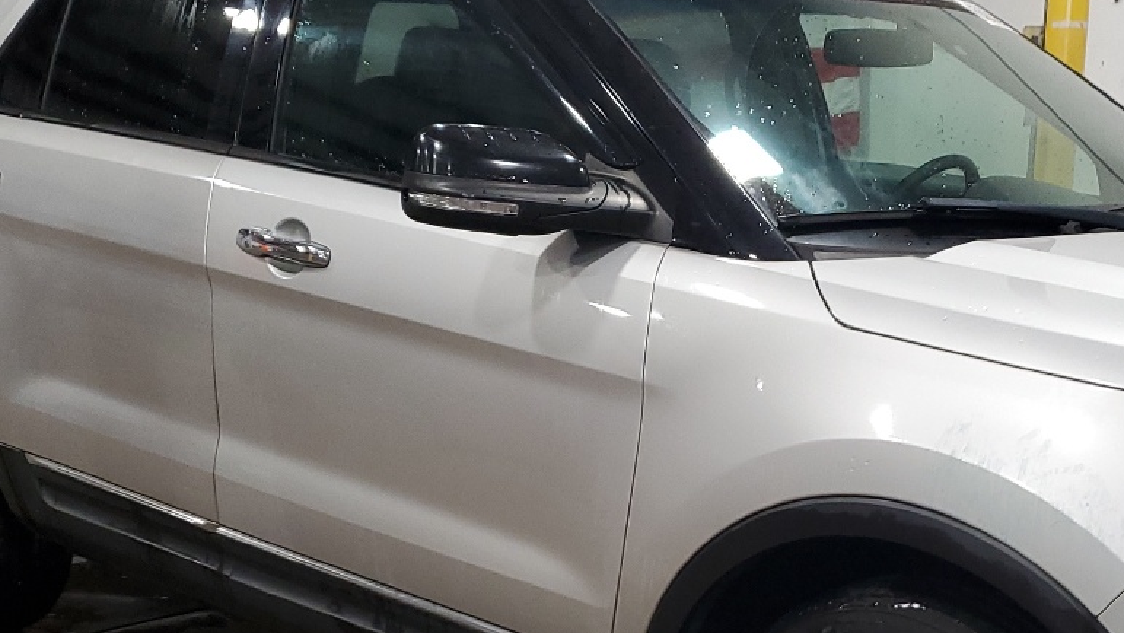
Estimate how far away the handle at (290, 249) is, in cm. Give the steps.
Edges: (237, 232), (331, 260)
Actual size ~ 16.9 cm
Apparent size = sqrt((331 - 237)**2 + (260 - 232)**2) = 98 px
Focal length ~ 1750 px
Depth = focal length * actual size / apparent size = 1750 * 16.9 / 98 = 301.8 cm
